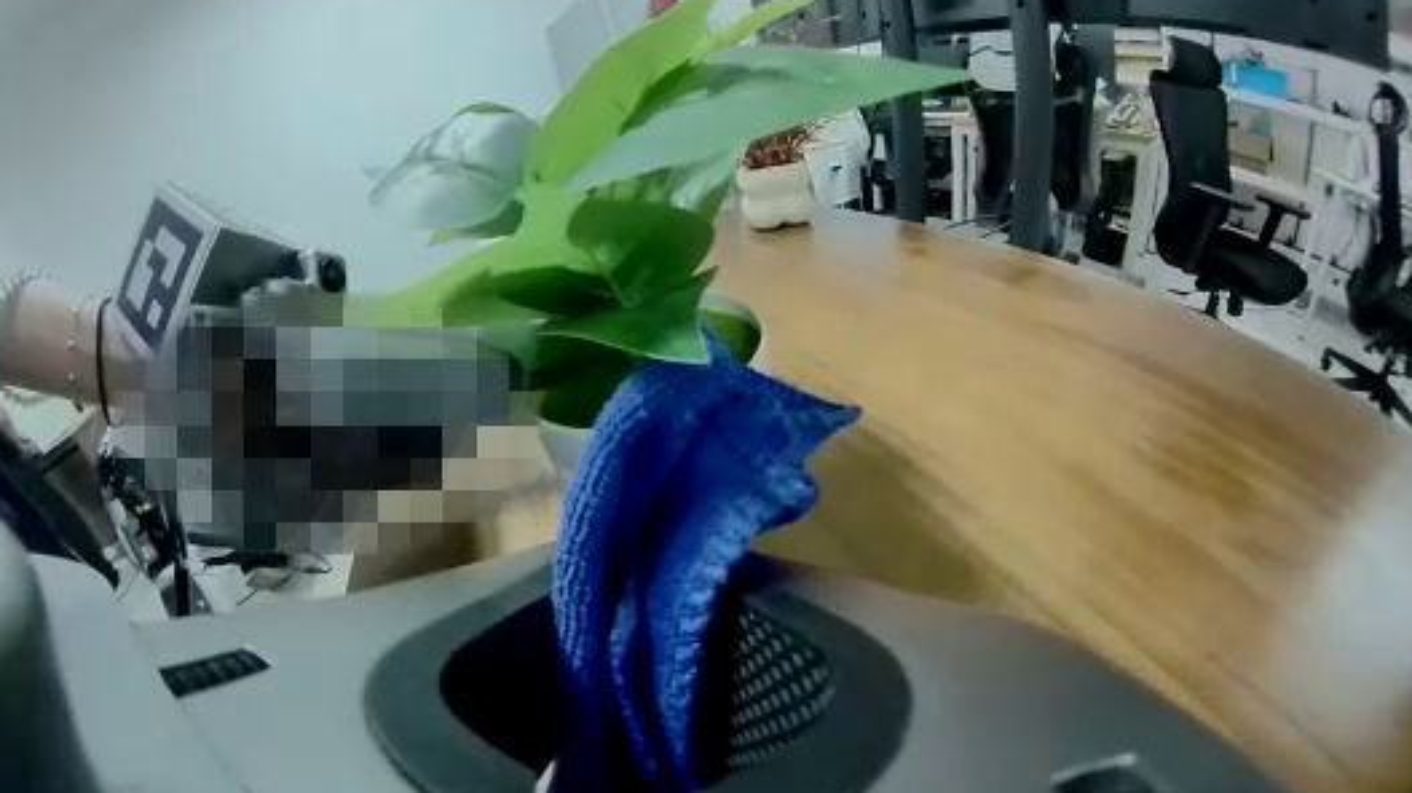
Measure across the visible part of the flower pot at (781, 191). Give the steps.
Real size ≈ 9.7 cm
Opposite edges: (739, 201), (811, 191)
Apparent size = sqrt((811 - 739)^2 + (201 - 191)^2) = 73 px
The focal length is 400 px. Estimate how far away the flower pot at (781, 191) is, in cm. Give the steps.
Depth = focal length * real size / apparent size = 400 * 9.7 / 73 = 53.2 cm
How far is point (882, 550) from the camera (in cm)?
14.3
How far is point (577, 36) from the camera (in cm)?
146.0
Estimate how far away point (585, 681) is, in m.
0.070
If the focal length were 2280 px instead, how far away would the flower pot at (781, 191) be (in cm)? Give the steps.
Depth = focal length * real size / apparent size = 2280 * 9.7 / 73 = 303.0 cm
